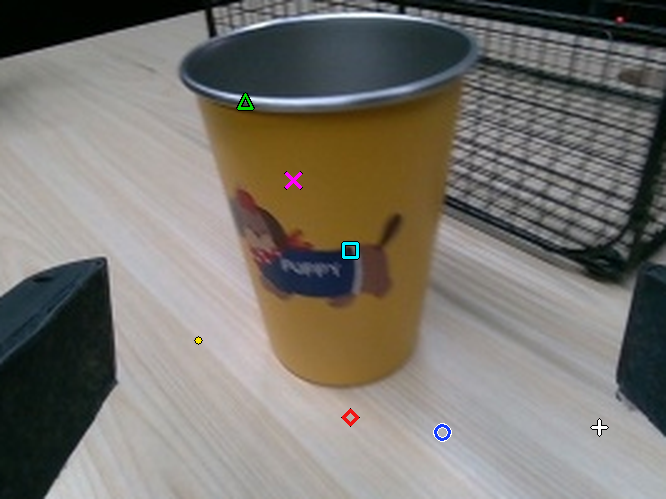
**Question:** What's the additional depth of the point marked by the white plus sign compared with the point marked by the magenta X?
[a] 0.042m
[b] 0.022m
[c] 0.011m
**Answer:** [a]

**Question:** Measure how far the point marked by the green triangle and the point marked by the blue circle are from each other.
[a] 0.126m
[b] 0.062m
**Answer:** [a]

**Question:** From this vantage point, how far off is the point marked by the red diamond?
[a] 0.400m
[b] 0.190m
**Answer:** [b]

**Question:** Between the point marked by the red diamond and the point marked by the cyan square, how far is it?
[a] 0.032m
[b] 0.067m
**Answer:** [b]

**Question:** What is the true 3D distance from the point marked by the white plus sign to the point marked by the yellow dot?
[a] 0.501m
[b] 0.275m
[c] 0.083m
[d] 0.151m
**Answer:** [d]

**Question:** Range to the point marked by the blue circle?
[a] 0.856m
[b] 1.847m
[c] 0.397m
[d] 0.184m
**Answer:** [d]

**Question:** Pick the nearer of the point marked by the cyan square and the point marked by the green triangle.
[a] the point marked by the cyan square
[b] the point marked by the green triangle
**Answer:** [b]

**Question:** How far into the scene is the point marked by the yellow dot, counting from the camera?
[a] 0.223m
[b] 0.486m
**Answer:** [a]

